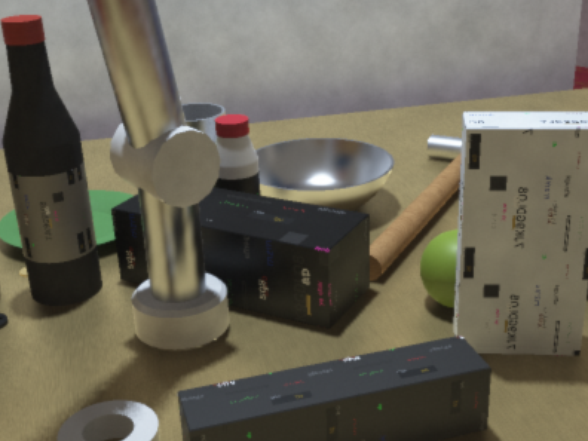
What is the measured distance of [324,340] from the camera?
0.662 m

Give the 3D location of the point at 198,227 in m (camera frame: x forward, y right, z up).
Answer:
(0.645, -0.071, -0.006)

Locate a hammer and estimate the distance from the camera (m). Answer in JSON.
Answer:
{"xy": [420, 207], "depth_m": 0.830}

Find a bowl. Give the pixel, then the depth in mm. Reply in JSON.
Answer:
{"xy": [324, 171], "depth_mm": 948}

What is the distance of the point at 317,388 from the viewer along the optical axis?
52.2 centimetres

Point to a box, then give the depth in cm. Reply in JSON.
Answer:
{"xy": [526, 229], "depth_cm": 59.2}

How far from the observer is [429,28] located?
1.248 metres

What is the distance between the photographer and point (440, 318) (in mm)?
685

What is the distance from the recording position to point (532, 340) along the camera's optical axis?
2.055 ft

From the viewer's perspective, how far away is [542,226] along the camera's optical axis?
59.0cm

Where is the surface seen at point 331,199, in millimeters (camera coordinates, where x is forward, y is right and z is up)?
(823, 36, 19)

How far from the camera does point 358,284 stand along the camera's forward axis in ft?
2.339

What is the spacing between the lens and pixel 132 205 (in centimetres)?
74.5

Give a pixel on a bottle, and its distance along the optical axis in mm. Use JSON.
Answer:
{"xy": [46, 174], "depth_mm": 684}
